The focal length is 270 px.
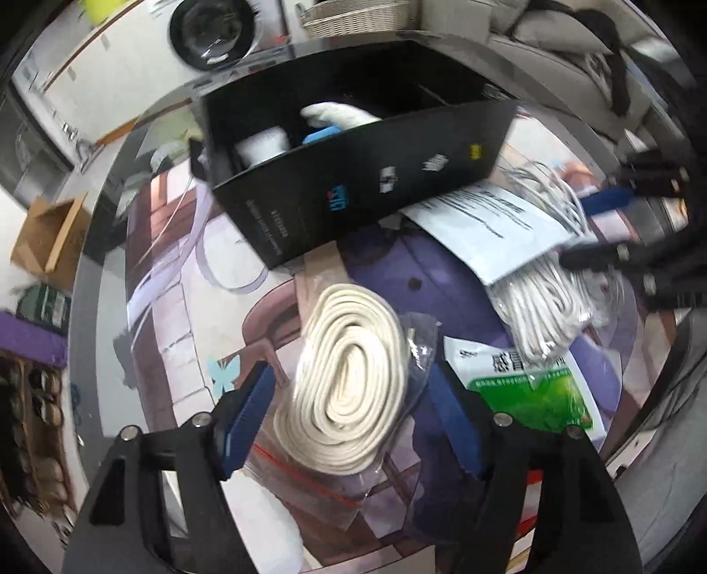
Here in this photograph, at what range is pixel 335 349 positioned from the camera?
0.128 metres

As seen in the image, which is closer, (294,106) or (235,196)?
(235,196)

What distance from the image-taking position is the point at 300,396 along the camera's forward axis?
12.2 centimetres

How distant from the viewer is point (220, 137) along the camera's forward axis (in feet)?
0.473

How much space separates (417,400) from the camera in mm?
129

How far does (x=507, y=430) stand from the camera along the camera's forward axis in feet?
0.211

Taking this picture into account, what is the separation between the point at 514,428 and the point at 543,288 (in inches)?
3.38

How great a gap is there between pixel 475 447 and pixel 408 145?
5.09 inches

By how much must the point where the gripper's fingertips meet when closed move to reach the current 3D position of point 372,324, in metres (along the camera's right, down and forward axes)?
(0.010, -0.020, 0.000)

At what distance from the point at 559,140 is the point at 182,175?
0.399m

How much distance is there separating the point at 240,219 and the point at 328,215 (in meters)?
0.048

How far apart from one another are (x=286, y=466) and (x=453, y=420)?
0.304 ft

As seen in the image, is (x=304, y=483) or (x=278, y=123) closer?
(x=304, y=483)

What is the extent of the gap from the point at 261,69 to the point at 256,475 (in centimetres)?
25.4

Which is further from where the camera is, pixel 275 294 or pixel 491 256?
pixel 275 294

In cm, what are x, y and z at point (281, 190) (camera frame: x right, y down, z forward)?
(-3.1, -4.5, 11.1)

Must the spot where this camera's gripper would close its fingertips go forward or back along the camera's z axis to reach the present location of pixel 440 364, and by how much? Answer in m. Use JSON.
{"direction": "back", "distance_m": 0.027}

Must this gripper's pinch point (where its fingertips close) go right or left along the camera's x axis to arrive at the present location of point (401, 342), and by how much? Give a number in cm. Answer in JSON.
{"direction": "right", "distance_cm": 2.5}

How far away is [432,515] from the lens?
0.104m

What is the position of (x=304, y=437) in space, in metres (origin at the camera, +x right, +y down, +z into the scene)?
(-0.023, 0.068, 0.114)

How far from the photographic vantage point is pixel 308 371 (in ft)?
0.411

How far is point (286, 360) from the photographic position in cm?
14.1

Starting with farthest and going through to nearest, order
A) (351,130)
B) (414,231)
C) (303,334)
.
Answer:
(414,231)
(303,334)
(351,130)

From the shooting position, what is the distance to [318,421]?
0.116 m

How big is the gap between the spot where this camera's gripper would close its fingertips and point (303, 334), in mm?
31

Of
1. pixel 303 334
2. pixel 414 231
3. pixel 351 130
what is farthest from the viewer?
pixel 414 231

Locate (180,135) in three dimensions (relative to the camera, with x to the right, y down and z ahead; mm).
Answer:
(-797, -735, 912)
